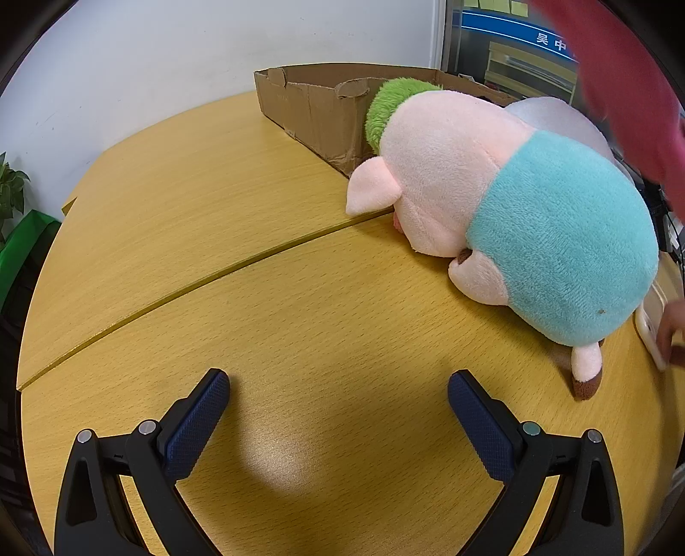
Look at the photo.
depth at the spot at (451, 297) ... 0.14 m
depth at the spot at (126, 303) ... 0.13 m
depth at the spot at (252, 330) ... 0.13 m
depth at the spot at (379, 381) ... 0.12 m
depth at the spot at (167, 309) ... 0.13 m
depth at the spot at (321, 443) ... 0.10 m
